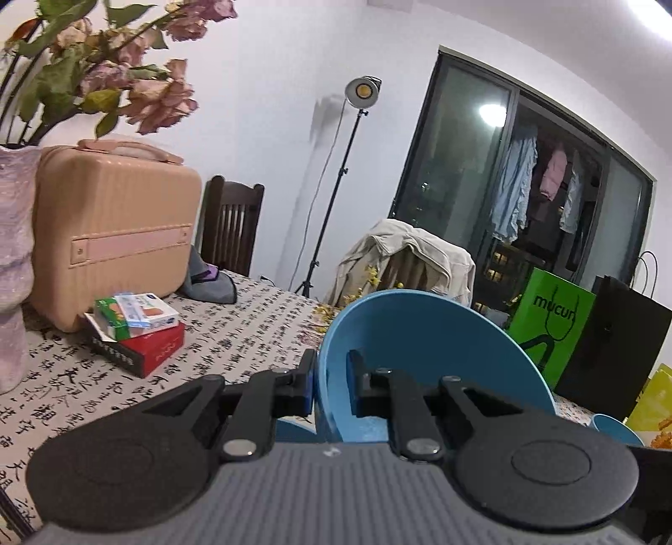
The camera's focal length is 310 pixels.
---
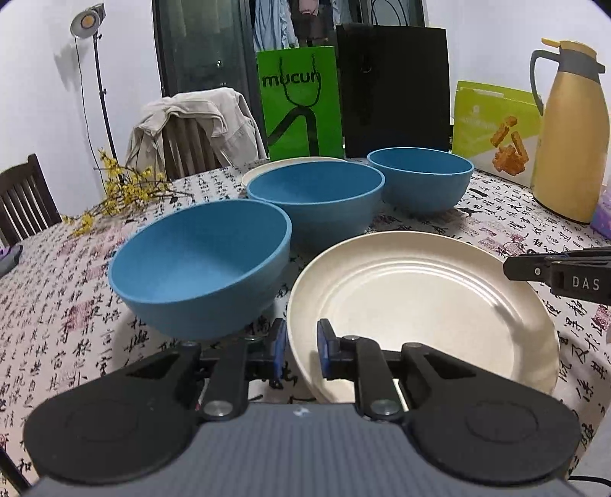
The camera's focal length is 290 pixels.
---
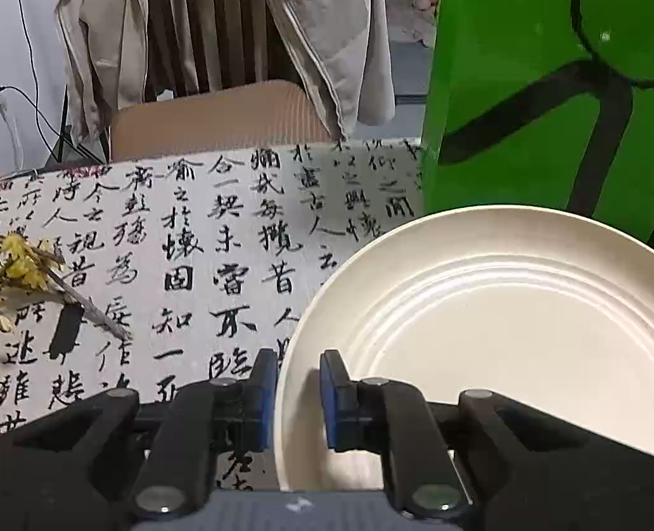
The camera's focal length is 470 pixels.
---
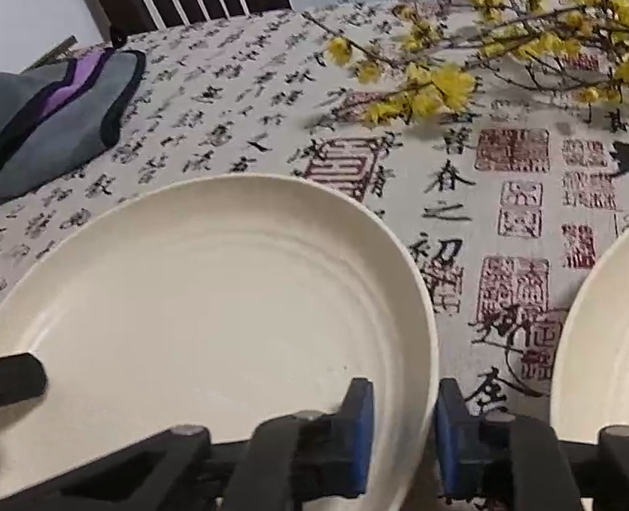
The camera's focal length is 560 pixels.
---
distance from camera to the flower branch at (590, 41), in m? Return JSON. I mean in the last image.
{"value_m": 0.26}

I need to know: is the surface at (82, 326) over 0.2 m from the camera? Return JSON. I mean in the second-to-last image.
{"value": true}

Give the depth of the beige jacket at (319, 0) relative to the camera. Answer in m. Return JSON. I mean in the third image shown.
{"value_m": 0.79}

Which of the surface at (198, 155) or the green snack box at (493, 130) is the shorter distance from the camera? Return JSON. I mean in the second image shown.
{"value": "green snack box at (493, 130)"}

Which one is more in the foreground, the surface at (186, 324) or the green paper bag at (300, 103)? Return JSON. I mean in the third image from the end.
{"value": "surface at (186, 324)"}

